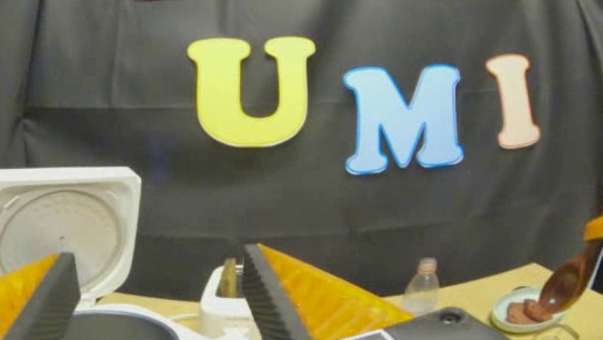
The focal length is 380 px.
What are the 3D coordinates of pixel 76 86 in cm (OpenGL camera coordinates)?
(-64.9, 26.6, -91.6)

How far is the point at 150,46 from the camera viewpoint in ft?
3.072

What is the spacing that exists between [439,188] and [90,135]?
0.990m

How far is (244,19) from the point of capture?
955 mm

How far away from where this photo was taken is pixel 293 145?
0.974 m

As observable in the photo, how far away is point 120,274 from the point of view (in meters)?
0.565

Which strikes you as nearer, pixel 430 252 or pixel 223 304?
pixel 223 304

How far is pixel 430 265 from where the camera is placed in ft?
1.933

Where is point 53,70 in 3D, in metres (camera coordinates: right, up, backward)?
(-0.744, 0.327, -0.909)

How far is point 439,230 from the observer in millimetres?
988

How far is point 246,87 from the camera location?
96.0 centimetres

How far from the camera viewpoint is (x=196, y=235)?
37.83 inches

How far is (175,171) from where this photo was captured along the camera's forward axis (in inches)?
37.28

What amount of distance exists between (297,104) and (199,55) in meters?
0.309

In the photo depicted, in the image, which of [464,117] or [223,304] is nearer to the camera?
[223,304]

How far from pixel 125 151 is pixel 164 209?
0.210 metres

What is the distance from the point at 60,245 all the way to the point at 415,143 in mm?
870

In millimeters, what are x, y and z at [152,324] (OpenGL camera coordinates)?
(-202, -289, -521)

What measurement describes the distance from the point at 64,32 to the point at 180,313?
1.009m

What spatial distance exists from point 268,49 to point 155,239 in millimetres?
659

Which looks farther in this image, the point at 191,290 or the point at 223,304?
the point at 191,290
